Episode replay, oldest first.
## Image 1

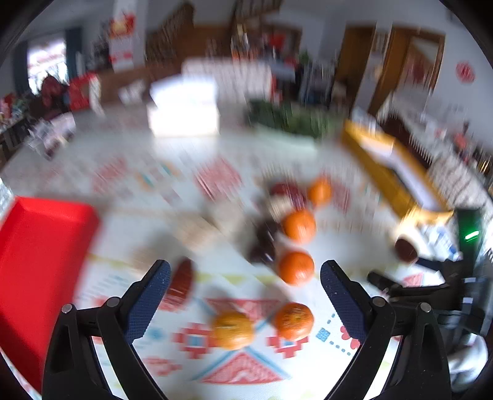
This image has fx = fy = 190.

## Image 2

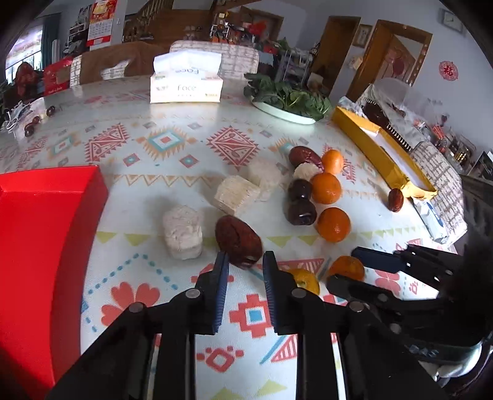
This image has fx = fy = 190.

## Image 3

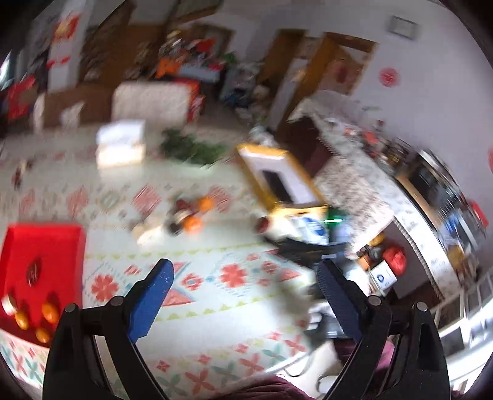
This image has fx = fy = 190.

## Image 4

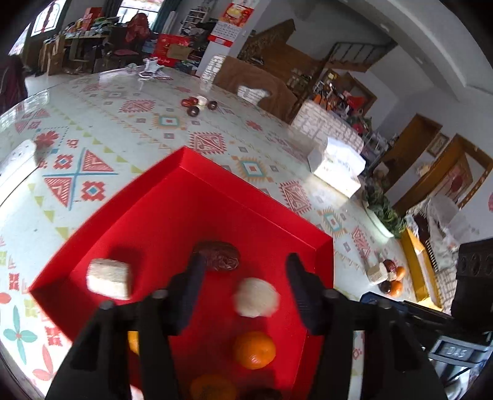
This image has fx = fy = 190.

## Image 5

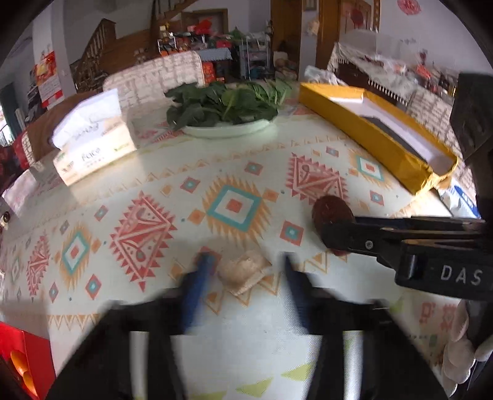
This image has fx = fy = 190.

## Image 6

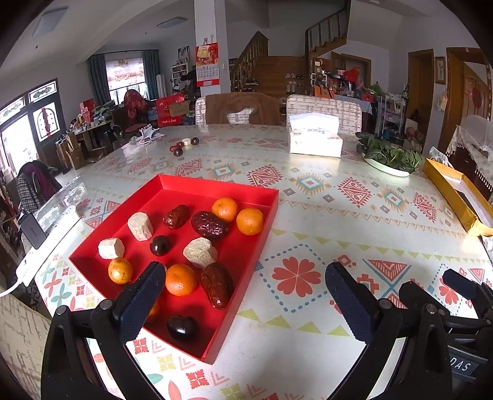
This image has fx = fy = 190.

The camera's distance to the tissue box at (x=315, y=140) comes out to 42.5 centimetres.
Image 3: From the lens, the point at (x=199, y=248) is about 36.7 centimetres away.
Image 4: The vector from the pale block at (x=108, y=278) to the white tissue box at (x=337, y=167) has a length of 46.2 centimetres.
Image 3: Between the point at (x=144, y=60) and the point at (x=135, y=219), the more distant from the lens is the point at (x=144, y=60).
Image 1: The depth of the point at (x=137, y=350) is 10.6 centimetres.
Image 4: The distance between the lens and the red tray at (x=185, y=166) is 23.8 centimetres.
